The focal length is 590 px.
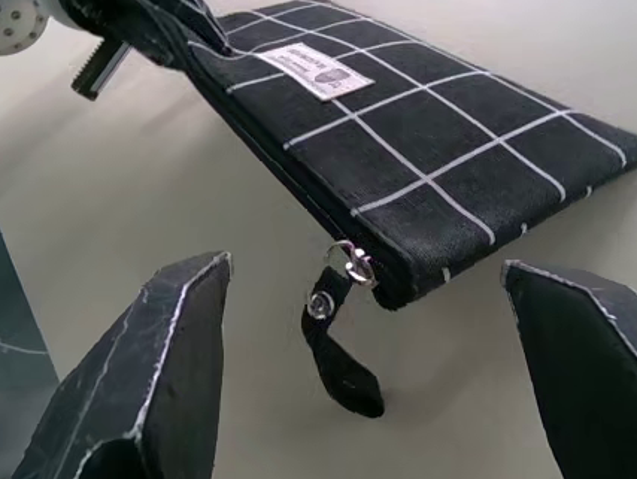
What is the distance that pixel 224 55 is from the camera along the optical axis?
0.246 meters

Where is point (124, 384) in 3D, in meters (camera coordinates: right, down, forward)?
(-0.020, 0.015, 0.063)

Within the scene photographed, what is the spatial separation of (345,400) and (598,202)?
116 mm

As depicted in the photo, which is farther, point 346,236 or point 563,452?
point 346,236

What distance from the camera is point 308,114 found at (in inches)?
8.37

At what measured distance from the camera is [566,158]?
19.6 cm

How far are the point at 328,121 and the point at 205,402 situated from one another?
0.148 m

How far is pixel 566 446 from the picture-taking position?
0.268ft

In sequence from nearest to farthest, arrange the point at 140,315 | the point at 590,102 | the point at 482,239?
the point at 140,315 < the point at 482,239 < the point at 590,102

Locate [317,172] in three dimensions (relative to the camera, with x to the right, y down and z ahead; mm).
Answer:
(0, -21, 184)

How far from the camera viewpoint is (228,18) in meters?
0.300

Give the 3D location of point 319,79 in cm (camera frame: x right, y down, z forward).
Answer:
(0.1, -6.4, 23.4)

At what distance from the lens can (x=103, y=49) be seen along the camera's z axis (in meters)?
0.290

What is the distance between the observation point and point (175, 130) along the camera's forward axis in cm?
33.0

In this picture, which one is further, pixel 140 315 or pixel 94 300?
pixel 94 300

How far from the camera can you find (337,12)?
0.310m

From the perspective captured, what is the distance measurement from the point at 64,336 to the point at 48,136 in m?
0.155

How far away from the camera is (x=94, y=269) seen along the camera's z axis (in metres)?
0.295

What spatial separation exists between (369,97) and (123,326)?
17.2 cm

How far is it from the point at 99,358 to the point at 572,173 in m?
0.168

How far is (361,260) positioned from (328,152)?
4.5 cm

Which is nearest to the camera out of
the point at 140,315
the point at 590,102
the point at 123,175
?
the point at 140,315
